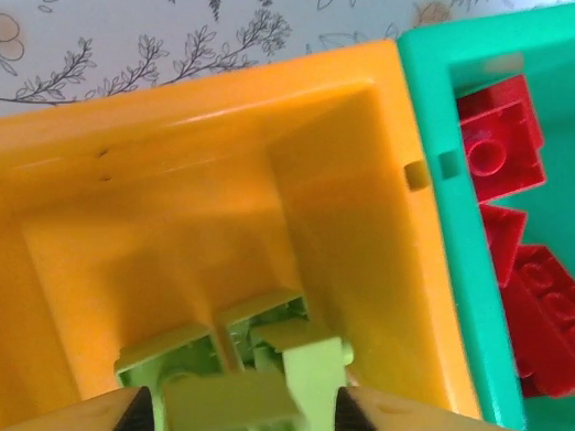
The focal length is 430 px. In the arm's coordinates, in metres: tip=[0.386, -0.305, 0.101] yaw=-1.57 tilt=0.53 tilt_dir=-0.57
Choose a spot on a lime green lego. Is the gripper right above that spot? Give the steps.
Lime green lego: pixel (236, 424)
Where the gripper would land: (209, 366)
Error right in the picture ≈ -0.001 m
Error up in the picture ≈ -0.006 m
Picture right, in the arm's axes = (cos(yaw), sin(yaw)) = (cos(-1.57), sin(-1.57)) = (0.001, -1.000)
Picture up, in the arm's axes = (-sin(yaw), cos(yaw)) = (1.000, 0.001)
Move = error right · picture right + error up · picture up = -0.001 · (0.001, -1.000) + (-0.006) · (1.000, 0.001) = (-0.006, 0.001) m
Target = tip + move = (0.386, -0.305) + (-0.006, 0.001) = (0.380, -0.304) m
Length of the move = √((-0.006)² + 0.001²) = 0.006 m
Lined up (within 0.02 m)? 0.006 < 0.02, so yes
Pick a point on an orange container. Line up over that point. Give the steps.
Orange container: pixel (52, 238)
Where the gripper would land: (209, 366)
Error right in the picture ≈ -0.047 m
Error up in the picture ≈ 0.039 m
Picture right, in the arm's axes = (cos(yaw), sin(yaw)) = (cos(-1.57), sin(-1.57)) = (0.001, -1.000)
Picture up, in the arm's axes = (-sin(yaw), cos(yaw)) = (1.000, 0.001)
Move = error right · picture right + error up · picture up = -0.047 · (0.001, -1.000) + 0.039 · (1.000, 0.001) = (0.039, 0.047) m
Target = tip + move = (0.386, -0.305) + (0.039, 0.047) = (0.425, -0.258) m
Length of the move = √(0.039² + 0.047²) = 0.061 m
Already lined up (within 0.02 m)? 0.061 ≥ 0.02, so no
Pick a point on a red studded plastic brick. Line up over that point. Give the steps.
Red studded plastic brick: pixel (542, 298)
Where the gripper would land: (209, 366)
Error right in the picture ≈ 0.146 m
Error up in the picture ≈ 0.011 m
Picture right, in the arm's axes = (cos(yaw), sin(yaw)) = (cos(-1.57), sin(-1.57)) = (0.001, -1.000)
Picture up, in the arm's axes = (-sin(yaw), cos(yaw)) = (1.000, 0.001)
Move = error right · picture right + error up · picture up = 0.146 · (0.001, -1.000) + 0.011 · (1.000, 0.001) = (0.011, -0.146) m
Target = tip + move = (0.386, -0.305) + (0.011, -0.146) = (0.397, -0.451) m
Length of the move = √(0.011² + (-0.146)²) = 0.146 m
Already lined up (within 0.02 m)? 0.146 ≥ 0.02, so no
